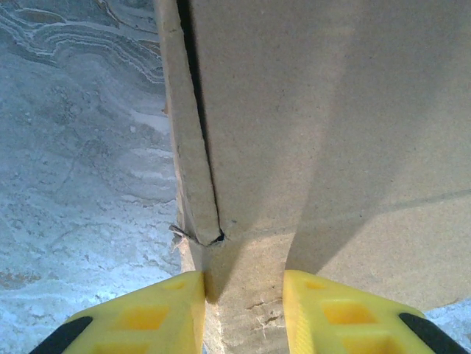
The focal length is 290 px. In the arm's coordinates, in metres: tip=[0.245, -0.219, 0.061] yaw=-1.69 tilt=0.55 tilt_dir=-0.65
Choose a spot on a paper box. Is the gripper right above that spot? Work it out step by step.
Paper box: pixel (331, 110)
Spot straight below the gripper: (243, 286)
Gap right in the picture ≈ 0.022 m
Gap up in the picture ≈ 0.053 m
Picture right, in the arm's axes = (cos(yaw), sin(yaw)) = (cos(-1.69), sin(-1.69)) = (-0.119, -0.993)
Picture up, in the arm's axes = (-sin(yaw), cos(yaw)) = (0.993, -0.119)
Move = gap right * picture right + gap up * picture up = 0.022 * (-0.119, -0.993) + 0.053 * (0.993, -0.119) = (0.050, -0.028) m
New position = tip + move = (0.245, -0.219) + (0.050, -0.028) = (0.295, -0.247) m
Distance to move = sqrt(0.050^2 + (-0.028)^2) = 0.057 m
Lined up (within 0.02 m)? 0.057 >= 0.02, so no
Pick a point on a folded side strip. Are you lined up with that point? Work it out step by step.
Folded side strip: pixel (188, 147)
Spot straight below the gripper: (243, 286)
Gap right in the picture ≈ -0.019 m
Gap up in the picture ≈ 0.042 m
Picture right, in the arm's axes = (cos(yaw), sin(yaw)) = (cos(-1.69), sin(-1.69)) = (-0.119, -0.993)
Picture up, in the arm's axes = (-sin(yaw), cos(yaw)) = (0.993, -0.119)
Move = gap right * picture right + gap up * picture up = -0.019 * (-0.119, -0.993) + 0.042 * (0.993, -0.119) = (0.044, 0.014) m
New position = tip + move = (0.245, -0.219) + (0.044, 0.014) = (0.289, -0.205) m
Distance to move = sqrt(0.044^2 + 0.014^2) = 0.046 m
Lined up (within 0.02 m)? 0.046 >= 0.02, so no
